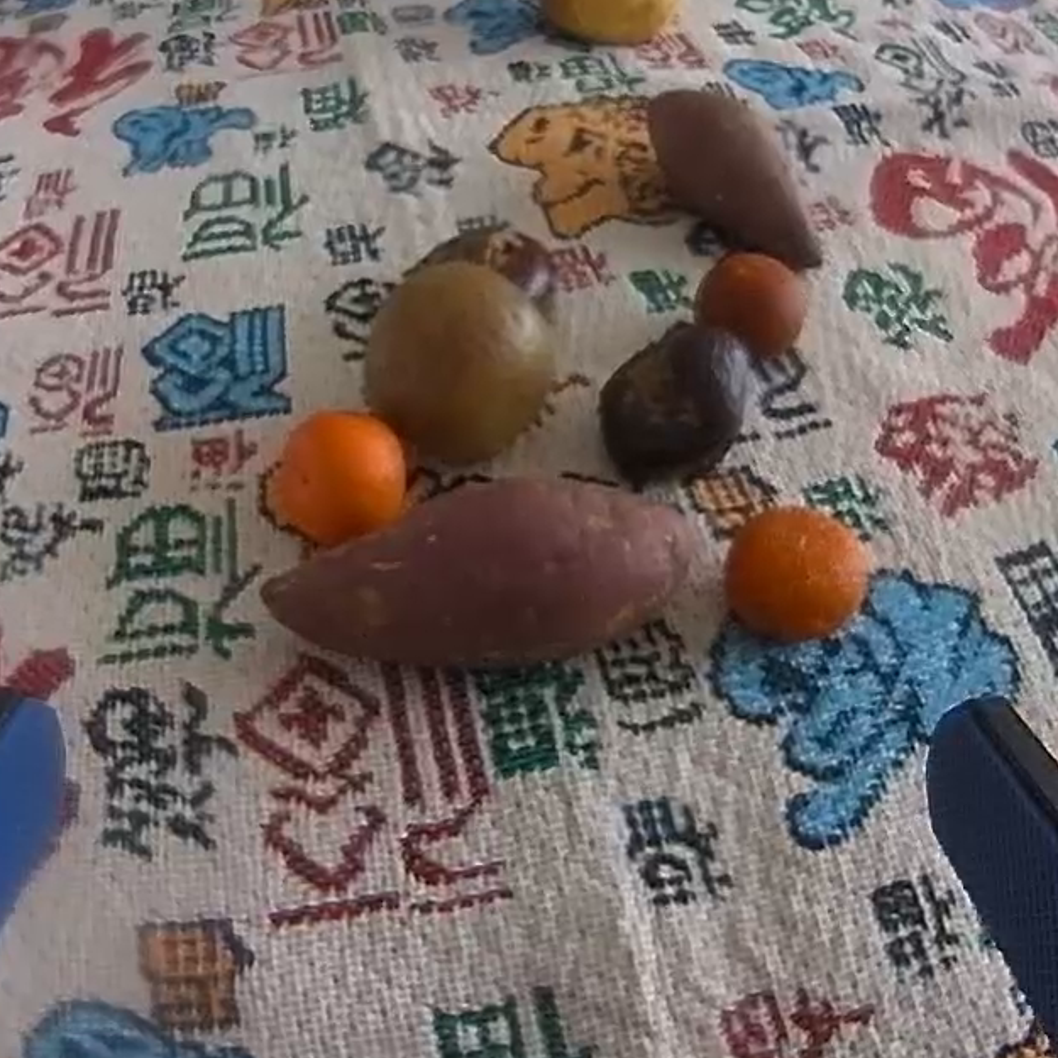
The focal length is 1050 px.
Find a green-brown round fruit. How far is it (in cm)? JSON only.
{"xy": [457, 358], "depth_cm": 25.4}
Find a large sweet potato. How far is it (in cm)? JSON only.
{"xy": [484, 574], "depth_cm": 21.4}
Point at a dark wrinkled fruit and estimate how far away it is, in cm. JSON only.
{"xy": [679, 396], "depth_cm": 25.5}
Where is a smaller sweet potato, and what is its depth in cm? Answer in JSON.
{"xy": [730, 175], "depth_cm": 33.3}
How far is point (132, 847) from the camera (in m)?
0.200
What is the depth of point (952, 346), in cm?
30.6
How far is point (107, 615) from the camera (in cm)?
24.4
